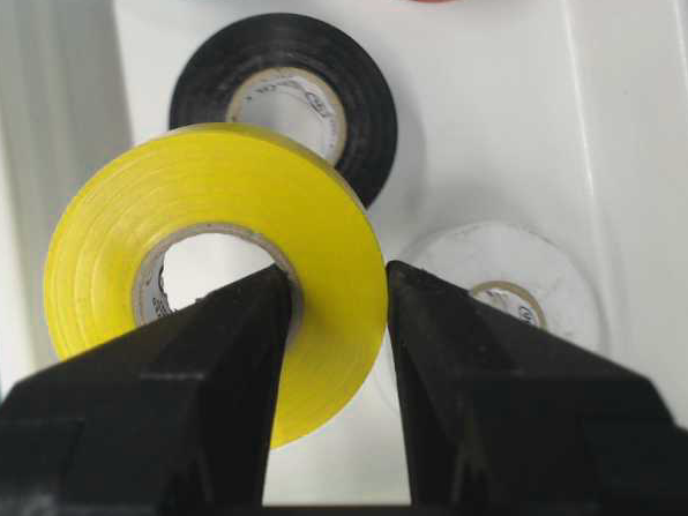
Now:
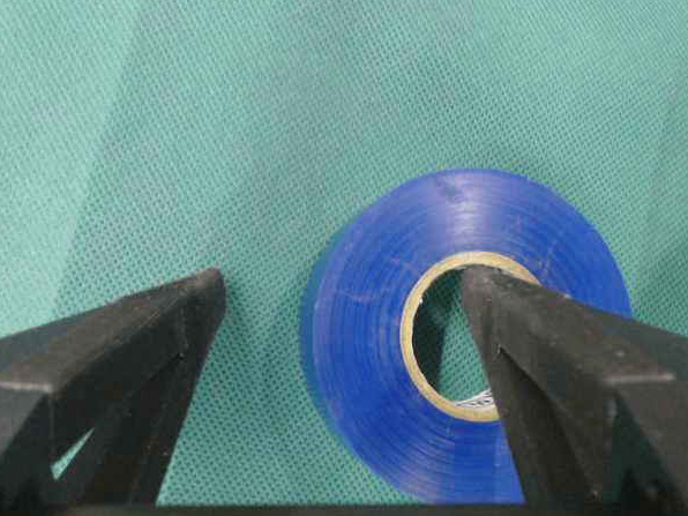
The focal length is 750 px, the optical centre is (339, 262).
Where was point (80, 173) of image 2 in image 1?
out of view
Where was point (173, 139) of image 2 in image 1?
out of view
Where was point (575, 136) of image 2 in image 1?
out of view
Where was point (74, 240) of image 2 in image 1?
out of view
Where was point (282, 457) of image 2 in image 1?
out of view
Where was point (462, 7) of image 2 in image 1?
out of view
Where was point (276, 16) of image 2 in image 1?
out of view
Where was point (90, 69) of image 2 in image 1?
out of view
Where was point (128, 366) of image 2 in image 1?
on the gripper
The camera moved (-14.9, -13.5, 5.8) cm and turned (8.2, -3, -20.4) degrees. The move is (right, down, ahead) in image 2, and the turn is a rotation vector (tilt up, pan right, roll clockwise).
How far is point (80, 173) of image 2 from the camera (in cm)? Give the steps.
In image 1: out of view, so can't triangulate
Depth ≈ 16.5 cm
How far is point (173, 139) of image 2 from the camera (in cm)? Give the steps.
In image 1: out of view, so can't triangulate
Depth ≈ 17.0 cm
